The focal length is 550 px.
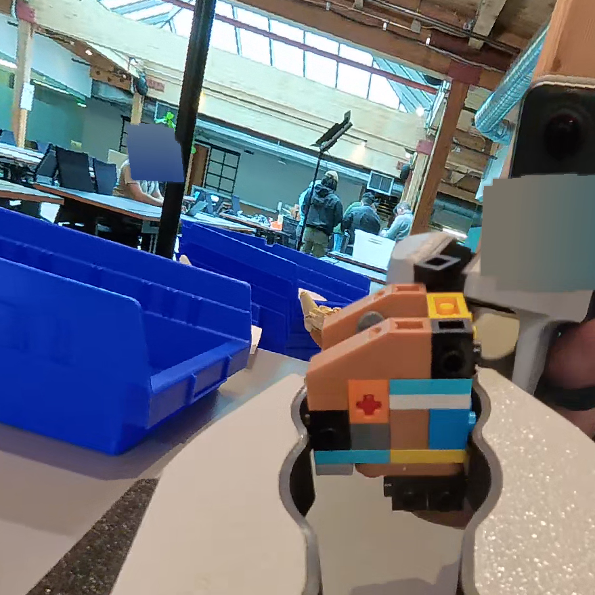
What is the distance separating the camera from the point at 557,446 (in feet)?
0.291

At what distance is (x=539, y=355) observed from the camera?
0.158 m

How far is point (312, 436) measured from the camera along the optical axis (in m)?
0.111

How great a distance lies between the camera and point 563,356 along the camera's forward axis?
176 mm

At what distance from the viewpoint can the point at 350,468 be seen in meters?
0.111

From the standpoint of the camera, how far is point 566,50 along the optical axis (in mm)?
1677

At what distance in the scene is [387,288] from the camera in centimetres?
12.3

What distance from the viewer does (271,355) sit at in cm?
70.8

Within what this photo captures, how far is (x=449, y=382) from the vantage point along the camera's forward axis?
103 millimetres
